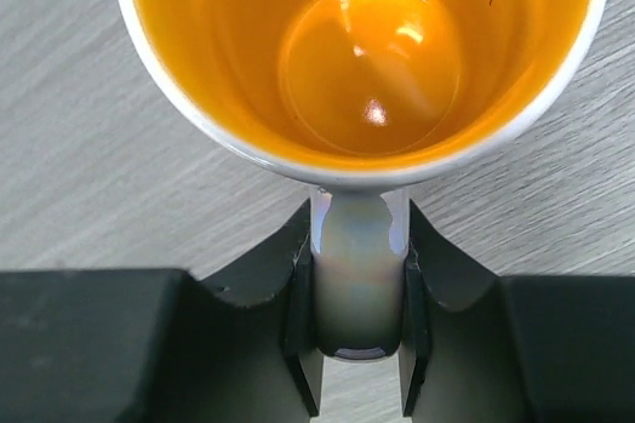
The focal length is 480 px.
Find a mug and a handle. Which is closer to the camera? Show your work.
Mug: at (362, 24), depth ≈ 14.7 cm
Handle: at (360, 229), depth ≈ 9.6 cm
Comparison: 9.6 < 14.7
Closer: handle
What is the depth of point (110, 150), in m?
0.245
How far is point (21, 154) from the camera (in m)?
0.259
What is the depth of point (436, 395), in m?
0.065
